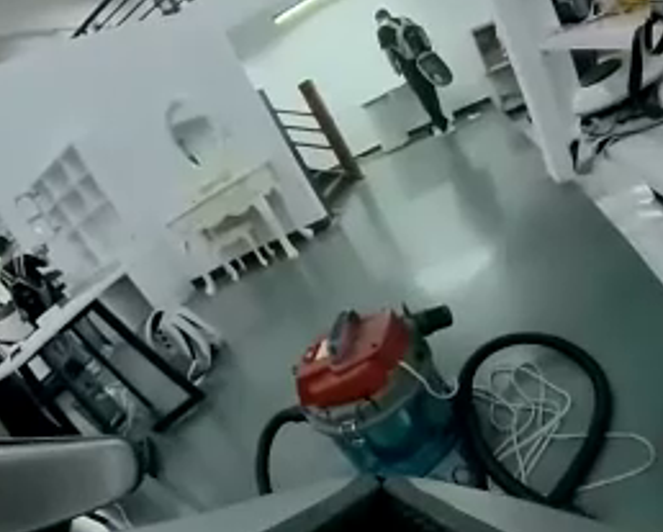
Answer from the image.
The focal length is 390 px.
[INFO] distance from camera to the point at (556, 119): 160.6 cm
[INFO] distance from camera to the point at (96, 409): 142.1 cm
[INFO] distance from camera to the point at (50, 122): 337.0 cm
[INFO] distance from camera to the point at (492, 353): 99.9 cm
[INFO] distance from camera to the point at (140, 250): 358.8 cm
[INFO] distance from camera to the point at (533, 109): 168.4 cm
